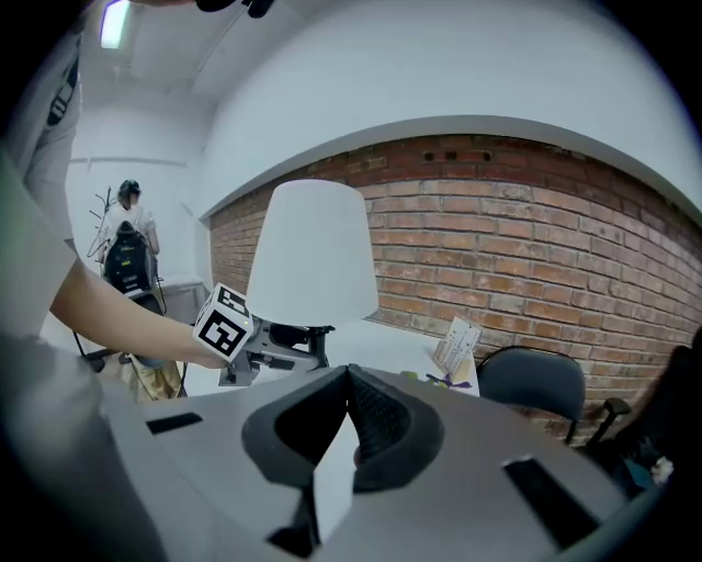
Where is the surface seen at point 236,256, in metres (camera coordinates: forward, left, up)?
(1.253, 0.996, 0.214)

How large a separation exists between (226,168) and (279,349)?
4.842 feet

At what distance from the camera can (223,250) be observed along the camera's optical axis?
1426 millimetres

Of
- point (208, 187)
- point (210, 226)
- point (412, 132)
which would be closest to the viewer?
point (412, 132)

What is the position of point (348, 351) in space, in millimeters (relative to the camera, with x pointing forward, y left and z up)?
(501, 12, -224)

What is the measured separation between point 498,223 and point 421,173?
0.972 ft

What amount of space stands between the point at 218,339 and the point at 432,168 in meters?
0.697

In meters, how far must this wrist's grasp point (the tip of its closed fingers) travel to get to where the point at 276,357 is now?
0.166

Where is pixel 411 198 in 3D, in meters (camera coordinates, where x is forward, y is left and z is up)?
(0.518, -0.206, 0.286)

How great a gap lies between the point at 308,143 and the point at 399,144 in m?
0.349

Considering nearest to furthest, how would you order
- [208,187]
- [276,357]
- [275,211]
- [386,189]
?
1. [275,211]
2. [276,357]
3. [386,189]
4. [208,187]

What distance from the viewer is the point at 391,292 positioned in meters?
0.609

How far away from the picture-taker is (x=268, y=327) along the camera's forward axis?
25.7 centimetres

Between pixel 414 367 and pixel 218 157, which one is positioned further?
pixel 218 157

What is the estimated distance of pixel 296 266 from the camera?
0.184 meters

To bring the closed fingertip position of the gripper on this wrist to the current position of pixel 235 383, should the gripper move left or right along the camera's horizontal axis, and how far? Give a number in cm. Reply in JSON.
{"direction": "left", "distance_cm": 18.4}

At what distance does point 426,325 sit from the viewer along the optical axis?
1.821 ft

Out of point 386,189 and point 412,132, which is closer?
point 412,132

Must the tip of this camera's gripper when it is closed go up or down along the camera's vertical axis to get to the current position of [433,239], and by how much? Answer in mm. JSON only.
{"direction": "up", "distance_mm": 189}

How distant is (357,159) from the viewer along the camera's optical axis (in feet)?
1.944

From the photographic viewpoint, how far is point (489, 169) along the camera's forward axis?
1.215 feet

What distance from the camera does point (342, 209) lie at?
19.6cm

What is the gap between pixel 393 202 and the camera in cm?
55.5

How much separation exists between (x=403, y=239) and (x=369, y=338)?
0.368 m

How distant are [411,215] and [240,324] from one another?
56.3 cm

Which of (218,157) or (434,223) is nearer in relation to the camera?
(434,223)

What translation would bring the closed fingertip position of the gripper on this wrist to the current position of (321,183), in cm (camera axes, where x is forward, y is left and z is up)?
(7.9, 3.0, 17.3)
